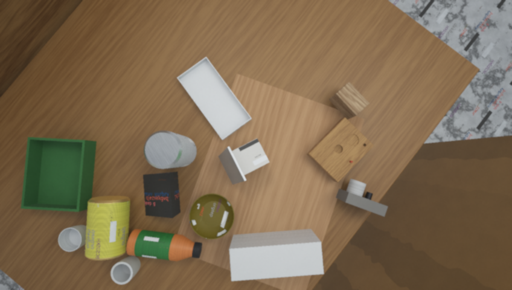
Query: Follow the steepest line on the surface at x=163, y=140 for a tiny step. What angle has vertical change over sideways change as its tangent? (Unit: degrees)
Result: 0°.
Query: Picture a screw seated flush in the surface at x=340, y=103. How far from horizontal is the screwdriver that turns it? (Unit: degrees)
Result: 1°.
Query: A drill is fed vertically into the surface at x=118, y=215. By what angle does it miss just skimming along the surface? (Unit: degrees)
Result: 35°.
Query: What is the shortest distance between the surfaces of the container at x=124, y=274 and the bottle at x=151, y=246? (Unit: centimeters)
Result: 1.1 cm.
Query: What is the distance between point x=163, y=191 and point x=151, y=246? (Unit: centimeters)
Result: 10.6 cm.
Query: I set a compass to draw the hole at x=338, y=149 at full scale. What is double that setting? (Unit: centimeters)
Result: 1.8 cm.
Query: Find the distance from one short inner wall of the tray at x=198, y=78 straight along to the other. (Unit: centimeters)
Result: 16.2 cm.
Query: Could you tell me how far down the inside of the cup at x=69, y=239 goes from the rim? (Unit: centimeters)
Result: 2.7 cm.
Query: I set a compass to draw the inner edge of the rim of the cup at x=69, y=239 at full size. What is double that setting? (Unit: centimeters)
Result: 4.4 cm.
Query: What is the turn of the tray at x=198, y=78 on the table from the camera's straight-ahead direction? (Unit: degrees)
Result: 35°.
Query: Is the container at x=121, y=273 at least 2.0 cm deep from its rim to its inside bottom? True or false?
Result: True.
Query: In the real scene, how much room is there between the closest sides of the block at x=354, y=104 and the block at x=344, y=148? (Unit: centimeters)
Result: 1.0 cm.
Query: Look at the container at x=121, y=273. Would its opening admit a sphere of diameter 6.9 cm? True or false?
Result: False.
